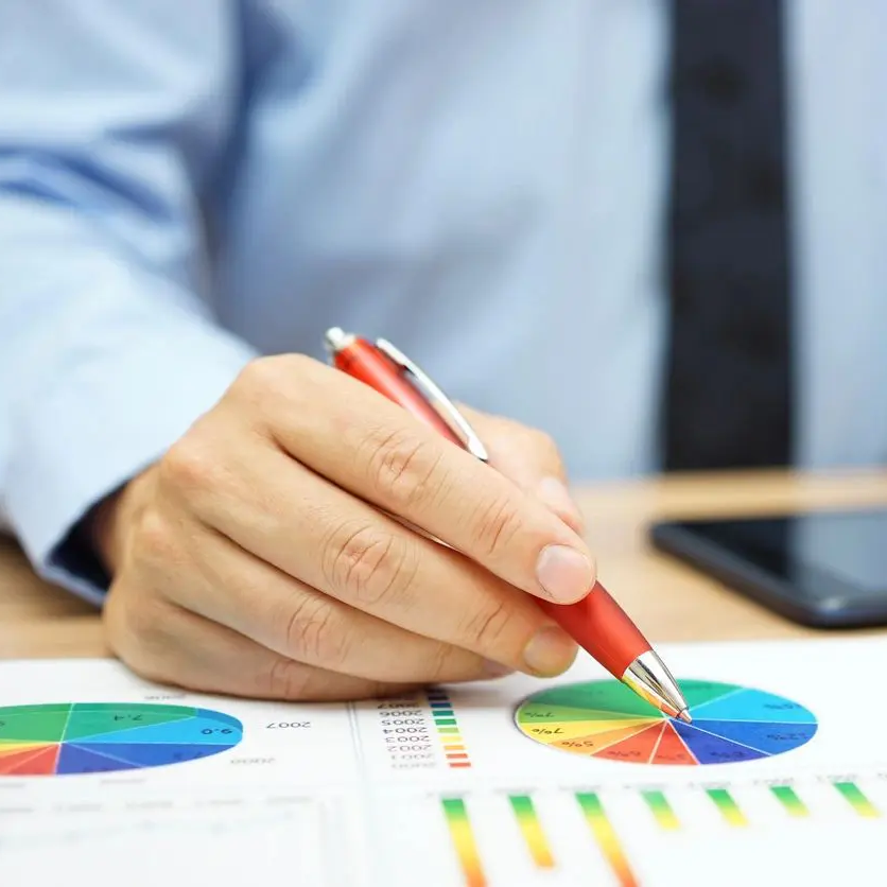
In this image, the depth of the red ballpoint pen at [570, 618] is roughly 484 mm.
The camera depth at pixel [263, 492] is 493 mm.
Between pixel [470, 594] and pixel [125, 429], the nearer to the camera turns out to be pixel [470, 594].
The pen clip sits 521 mm from the camera.
In this image, the depth of pixel [514, 534] is roughly 474 mm.
